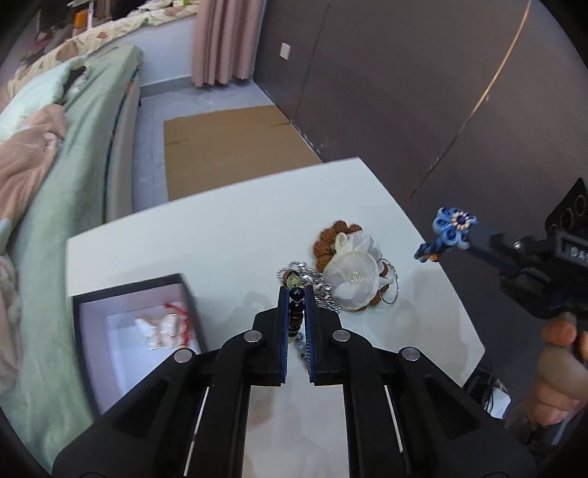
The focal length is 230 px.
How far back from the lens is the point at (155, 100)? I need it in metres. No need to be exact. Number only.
1.11

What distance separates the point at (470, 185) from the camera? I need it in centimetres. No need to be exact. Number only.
46

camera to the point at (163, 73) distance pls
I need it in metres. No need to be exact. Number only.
1.05

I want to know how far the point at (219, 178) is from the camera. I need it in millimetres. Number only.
854

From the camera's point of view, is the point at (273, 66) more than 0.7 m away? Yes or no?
yes

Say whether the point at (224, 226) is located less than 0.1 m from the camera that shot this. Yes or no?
no

